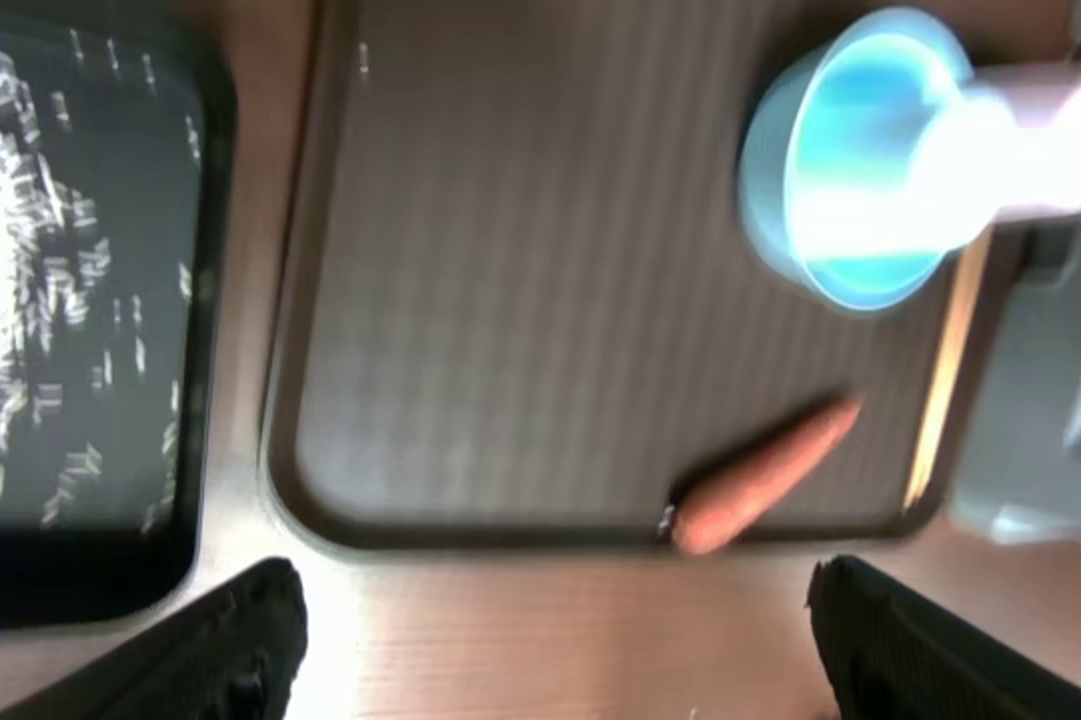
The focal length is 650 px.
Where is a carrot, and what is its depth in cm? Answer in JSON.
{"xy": [743, 491], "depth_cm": 32.1}
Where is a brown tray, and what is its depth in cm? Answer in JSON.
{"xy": [543, 341], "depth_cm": 28.5}
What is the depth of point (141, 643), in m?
0.067
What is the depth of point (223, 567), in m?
0.248
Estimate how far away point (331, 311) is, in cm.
24.6
